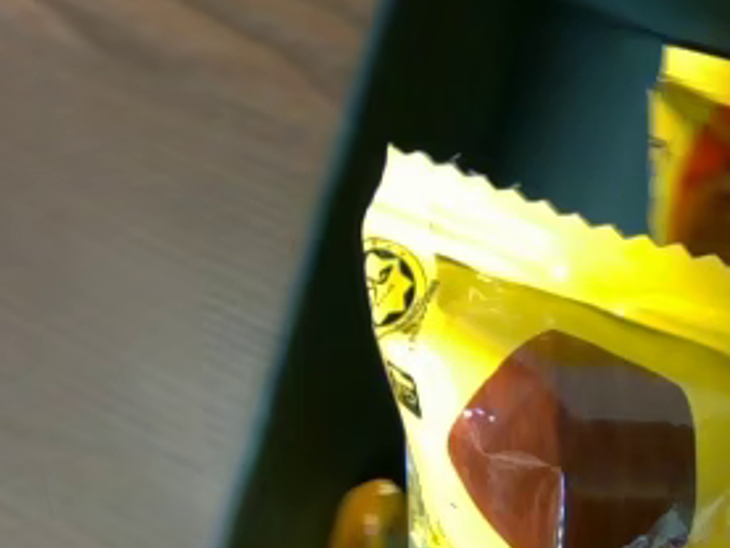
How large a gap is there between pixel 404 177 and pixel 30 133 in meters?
0.194

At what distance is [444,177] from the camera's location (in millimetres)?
77

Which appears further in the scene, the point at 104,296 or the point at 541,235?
the point at 104,296

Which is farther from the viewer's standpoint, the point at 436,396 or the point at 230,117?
the point at 230,117

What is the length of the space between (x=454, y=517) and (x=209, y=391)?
15.7cm

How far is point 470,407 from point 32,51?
0.660 ft

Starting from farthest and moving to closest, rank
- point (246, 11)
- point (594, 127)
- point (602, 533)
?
1. point (246, 11)
2. point (594, 127)
3. point (602, 533)

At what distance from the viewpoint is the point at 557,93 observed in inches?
7.24

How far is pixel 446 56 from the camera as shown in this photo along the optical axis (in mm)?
152

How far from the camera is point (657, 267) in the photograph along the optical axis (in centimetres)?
7.6

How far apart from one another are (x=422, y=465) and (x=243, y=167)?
0.480ft

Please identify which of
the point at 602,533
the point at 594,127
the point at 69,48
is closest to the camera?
the point at 602,533

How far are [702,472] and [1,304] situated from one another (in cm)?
22.6

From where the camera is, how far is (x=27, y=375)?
0.261m

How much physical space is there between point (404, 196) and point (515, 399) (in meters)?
0.021

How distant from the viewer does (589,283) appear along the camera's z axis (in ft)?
0.254

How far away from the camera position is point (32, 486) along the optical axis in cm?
26.6

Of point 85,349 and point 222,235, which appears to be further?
point 85,349

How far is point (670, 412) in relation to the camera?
78mm

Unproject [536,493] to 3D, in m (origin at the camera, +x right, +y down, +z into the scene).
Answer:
(0.016, 0.021, 0.078)

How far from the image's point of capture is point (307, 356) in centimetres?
14.0

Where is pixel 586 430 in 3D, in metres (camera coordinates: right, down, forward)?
(0.021, 0.015, 0.077)

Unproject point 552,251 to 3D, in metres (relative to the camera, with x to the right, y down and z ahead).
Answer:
(0.017, -0.002, 0.077)
